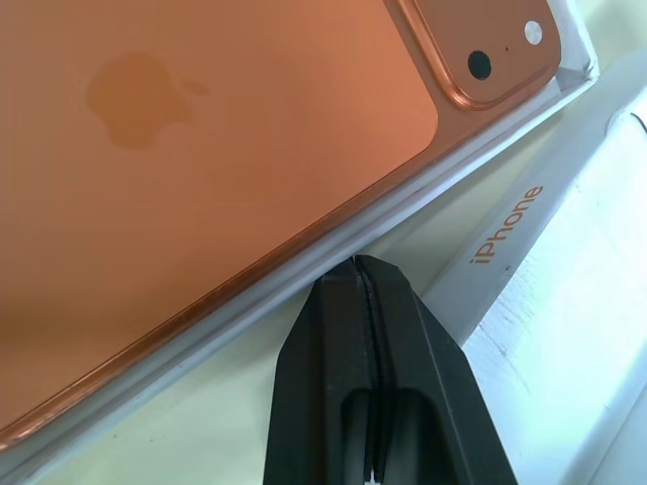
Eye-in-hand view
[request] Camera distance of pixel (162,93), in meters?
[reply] 0.075
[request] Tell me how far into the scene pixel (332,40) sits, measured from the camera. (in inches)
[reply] 3.3
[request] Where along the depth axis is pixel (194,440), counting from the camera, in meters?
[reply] 0.094
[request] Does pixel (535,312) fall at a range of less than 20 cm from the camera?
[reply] Yes
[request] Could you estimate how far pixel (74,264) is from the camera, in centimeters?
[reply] 7.1
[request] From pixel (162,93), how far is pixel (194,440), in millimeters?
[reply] 77
